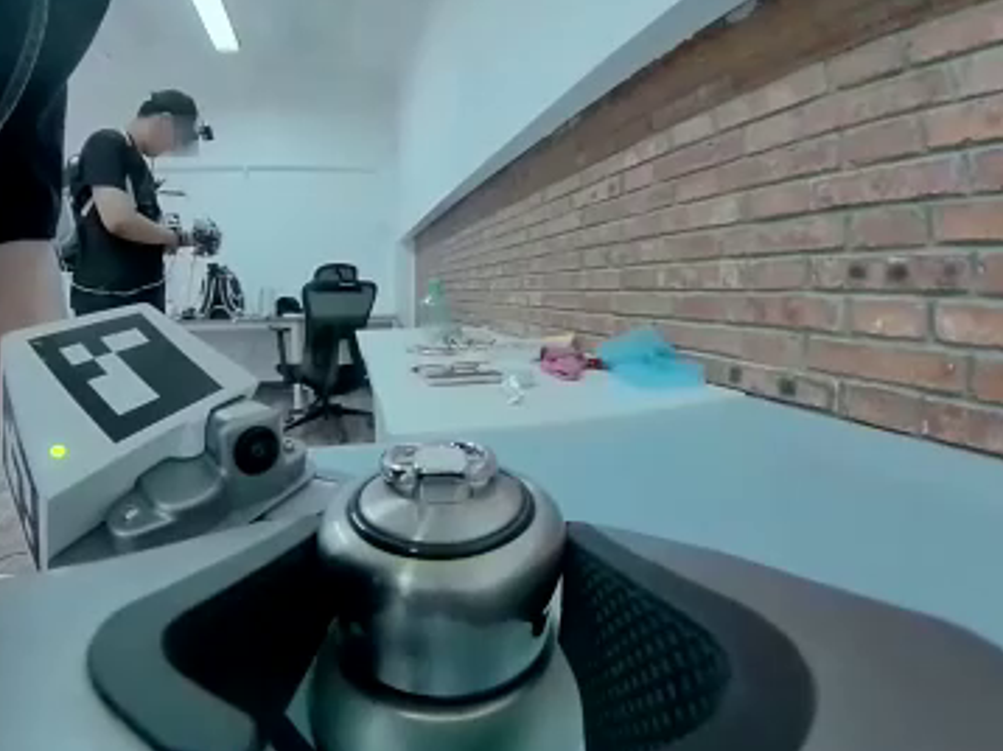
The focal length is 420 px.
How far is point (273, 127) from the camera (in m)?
3.510
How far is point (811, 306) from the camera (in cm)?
49.8
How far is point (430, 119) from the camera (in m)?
2.322
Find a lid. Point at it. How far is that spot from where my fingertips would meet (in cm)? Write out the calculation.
Where the fingertips would meet: pixel (421, 539), depth: about 10.7 cm
Lid: pixel (435, 500), depth: about 8.0 cm
Ahead = object depth - fingertip depth = 8.0 - 10.7 = -2.7 cm
Right of the fingertips: about 0.5 cm
Down from the fingertips: about -2.2 cm
Straight-line distance = sqrt(ahead^2 + right^2 + down^2) = sqrt((-2.7)^2 + 0.5^2 + (-2.2)^2) = 3.5 cm
